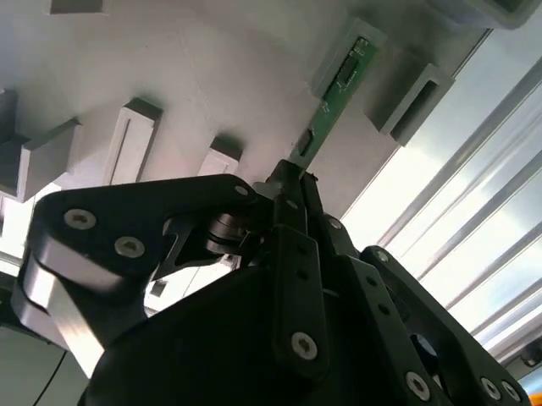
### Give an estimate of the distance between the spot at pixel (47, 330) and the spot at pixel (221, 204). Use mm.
The actual distance between the spot at pixel (47, 330) and the spot at pixel (221, 204) is close to 55 mm.

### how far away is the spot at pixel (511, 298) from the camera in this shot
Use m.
In camera coordinates, the spot at pixel (511, 298) has a depth of 0.245 m.

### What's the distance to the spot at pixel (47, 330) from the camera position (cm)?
The depth of the spot at pixel (47, 330) is 8.0 cm.

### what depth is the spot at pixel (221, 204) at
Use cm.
The spot at pixel (221, 204) lies at roughly 10.5 cm from the camera.

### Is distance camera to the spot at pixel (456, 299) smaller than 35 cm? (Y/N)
Y

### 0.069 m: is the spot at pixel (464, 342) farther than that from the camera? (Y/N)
Y

